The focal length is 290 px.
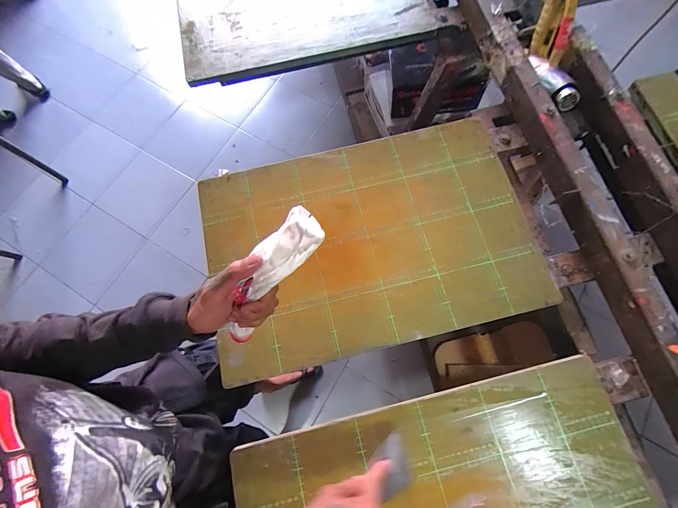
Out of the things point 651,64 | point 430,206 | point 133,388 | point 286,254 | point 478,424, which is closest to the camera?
point 286,254

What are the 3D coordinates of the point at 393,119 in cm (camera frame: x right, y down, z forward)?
(21.4, -52.9, 115.6)

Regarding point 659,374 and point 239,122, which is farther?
point 239,122

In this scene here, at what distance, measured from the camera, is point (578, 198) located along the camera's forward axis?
517mm

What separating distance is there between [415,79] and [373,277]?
0.83 meters

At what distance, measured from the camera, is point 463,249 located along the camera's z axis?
53.9cm

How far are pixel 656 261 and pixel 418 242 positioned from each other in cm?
42.3

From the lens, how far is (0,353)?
0.983ft

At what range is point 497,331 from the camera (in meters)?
1.07

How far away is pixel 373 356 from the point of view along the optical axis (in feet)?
4.25

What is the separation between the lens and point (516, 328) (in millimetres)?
1043

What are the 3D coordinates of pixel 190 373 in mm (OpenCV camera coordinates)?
(-269, 217, 535)

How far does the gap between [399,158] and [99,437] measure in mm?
590

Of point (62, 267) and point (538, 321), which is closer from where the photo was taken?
point (538, 321)

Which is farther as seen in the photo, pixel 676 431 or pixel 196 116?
pixel 196 116

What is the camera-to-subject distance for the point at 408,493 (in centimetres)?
43.8

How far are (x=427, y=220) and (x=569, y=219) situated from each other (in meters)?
0.26

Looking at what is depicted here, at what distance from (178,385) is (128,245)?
4.408 ft

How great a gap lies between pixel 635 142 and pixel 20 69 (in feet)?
7.90

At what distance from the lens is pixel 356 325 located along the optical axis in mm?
511

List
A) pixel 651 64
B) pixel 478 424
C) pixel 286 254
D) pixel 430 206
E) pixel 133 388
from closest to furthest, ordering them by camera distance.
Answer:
1. pixel 286 254
2. pixel 133 388
3. pixel 478 424
4. pixel 430 206
5. pixel 651 64

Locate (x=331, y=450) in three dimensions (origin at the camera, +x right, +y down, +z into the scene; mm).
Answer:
(-12, 306, 458)

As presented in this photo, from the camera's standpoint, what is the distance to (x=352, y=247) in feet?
1.79
